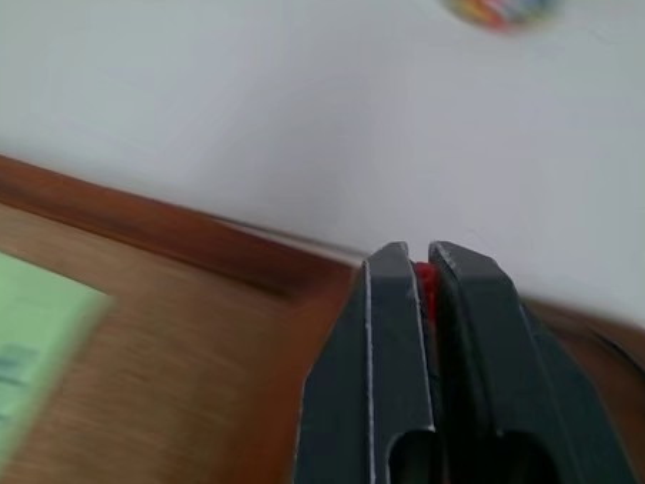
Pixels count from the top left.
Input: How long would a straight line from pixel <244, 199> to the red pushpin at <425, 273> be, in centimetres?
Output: approximately 13.9 centimetres
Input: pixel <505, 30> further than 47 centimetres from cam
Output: no
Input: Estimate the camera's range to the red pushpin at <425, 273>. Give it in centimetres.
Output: approximately 8.7 centimetres
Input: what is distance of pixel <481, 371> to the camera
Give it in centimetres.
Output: approximately 6.4 centimetres
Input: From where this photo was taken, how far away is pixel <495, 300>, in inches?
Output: approximately 2.9 inches
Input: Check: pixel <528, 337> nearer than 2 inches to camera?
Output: no
